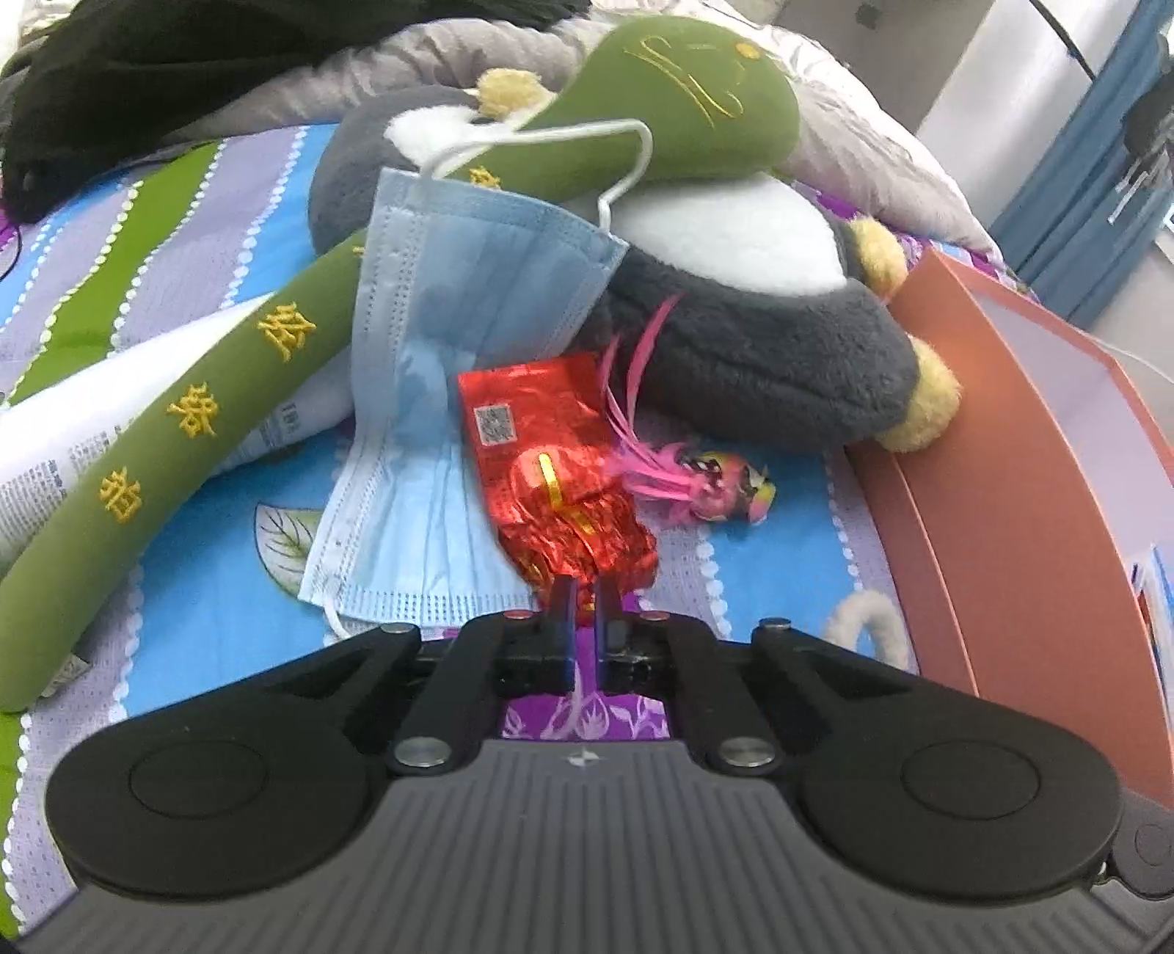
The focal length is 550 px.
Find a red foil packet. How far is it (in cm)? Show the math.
Location: (540, 435)
Edge pixels: (488, 510), (608, 469)
Size in pixels = sqrt((608 - 488)^2 + (510 - 469)^2) = 127 px
True size: about 4.7 cm
Depth = focal length * true size / size in pixels = 550 * 4.7 / 127 = 20.4 cm
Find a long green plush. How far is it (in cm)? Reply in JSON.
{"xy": [715, 104], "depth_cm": 18.2}
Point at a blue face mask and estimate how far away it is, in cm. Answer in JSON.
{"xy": [475, 276], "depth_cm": 16.6}
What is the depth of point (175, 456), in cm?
12.7
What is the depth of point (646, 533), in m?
0.208
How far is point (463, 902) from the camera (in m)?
0.037
